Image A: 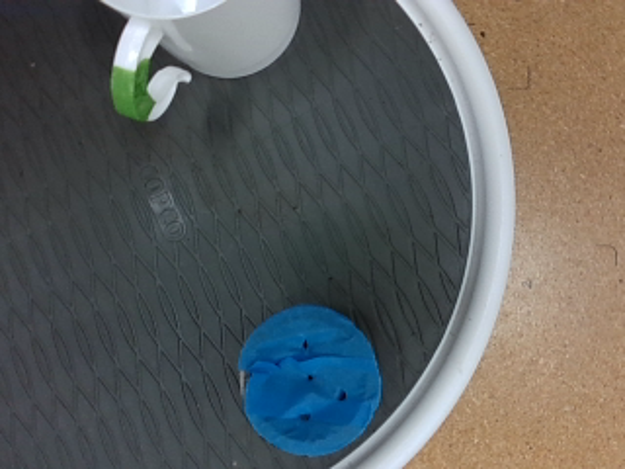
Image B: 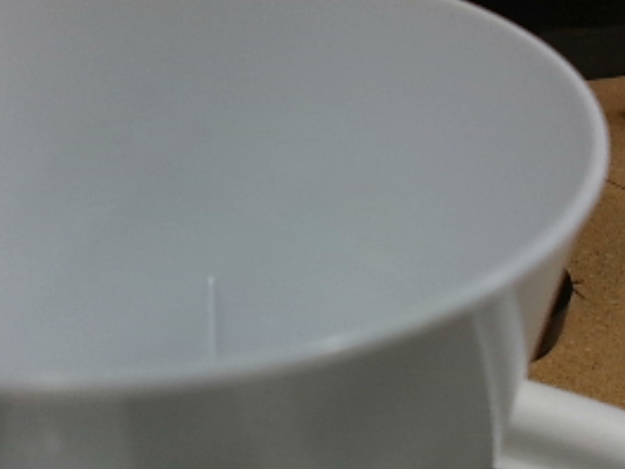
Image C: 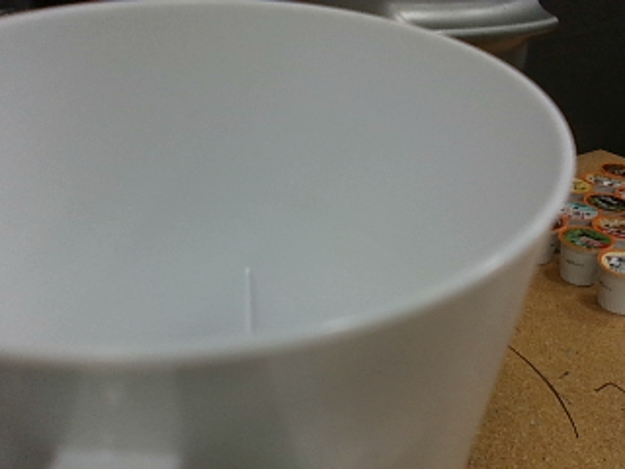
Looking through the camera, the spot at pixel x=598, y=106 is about 88 centimetres away.
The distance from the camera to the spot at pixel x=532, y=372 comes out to 47 centimetres.
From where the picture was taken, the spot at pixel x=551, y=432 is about 42 centimetres away.
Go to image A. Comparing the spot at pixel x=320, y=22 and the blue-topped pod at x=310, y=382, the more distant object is the spot at pixel x=320, y=22.
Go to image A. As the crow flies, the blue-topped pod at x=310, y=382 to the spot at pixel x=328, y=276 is 5 centimetres.
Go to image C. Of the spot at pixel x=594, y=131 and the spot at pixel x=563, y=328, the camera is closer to the spot at pixel x=563, y=328.
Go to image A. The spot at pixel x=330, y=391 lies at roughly 22 centimetres from the camera.
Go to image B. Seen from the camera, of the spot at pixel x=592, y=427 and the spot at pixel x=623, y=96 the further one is the spot at pixel x=623, y=96.
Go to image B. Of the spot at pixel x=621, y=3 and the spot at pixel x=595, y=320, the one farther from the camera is the spot at pixel x=595, y=320.
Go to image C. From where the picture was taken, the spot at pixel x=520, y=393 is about 45 centimetres away.
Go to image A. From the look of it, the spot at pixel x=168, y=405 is 26 centimetres from the camera.
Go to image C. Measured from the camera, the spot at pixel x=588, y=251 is 57 centimetres away.
